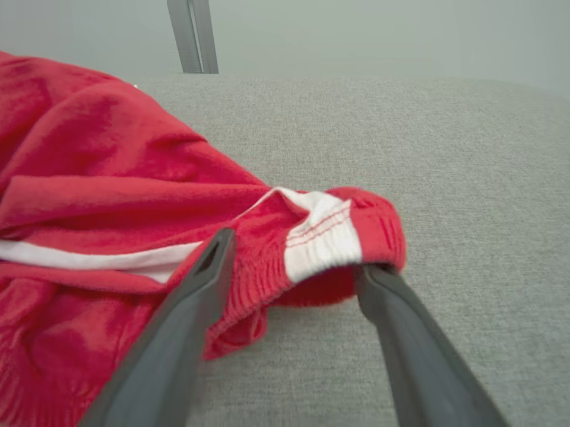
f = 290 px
The scene depth at the spot at pixel [388, 118] is 10 inches.
From the look of it, the spot at pixel [247, 219] is 4 inches from the camera.
The estimated distance from the spot at pixel [205, 307] to the spot at pixel [26, 27] is 31 inches.
